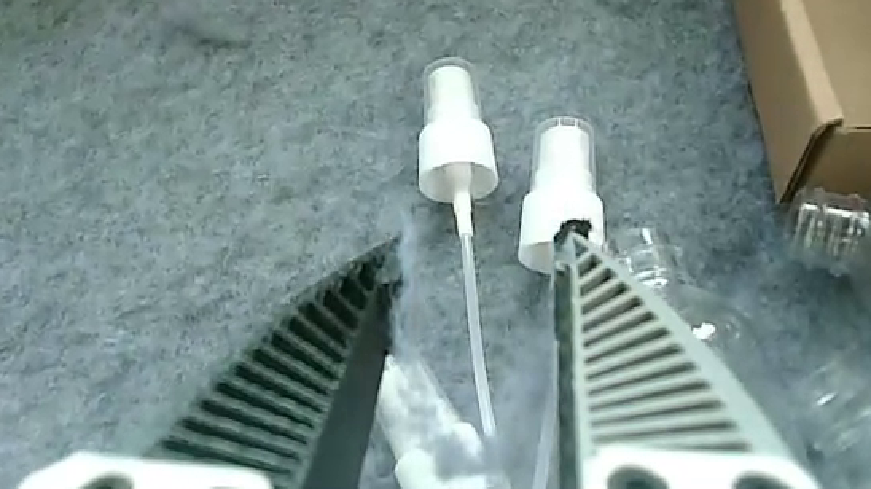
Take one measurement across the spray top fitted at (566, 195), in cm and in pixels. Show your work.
Actual size ~ 1.9 cm
Edge pixels: (530, 192), (601, 199)
Size in the image = sqrt((601 - 530)**2 + (199 - 192)**2) = 71 px
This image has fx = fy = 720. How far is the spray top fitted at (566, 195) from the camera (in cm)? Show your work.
Depth = focal length * actual size / size in the image = 720 * 1.9 / 71 = 19.3 cm
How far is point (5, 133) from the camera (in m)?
0.268
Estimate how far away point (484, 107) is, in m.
0.230
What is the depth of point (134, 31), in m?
0.280
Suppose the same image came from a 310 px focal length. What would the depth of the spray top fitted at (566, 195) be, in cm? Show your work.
Depth = focal length * actual size / size in the image = 310 * 1.9 / 71 = 8.3 cm
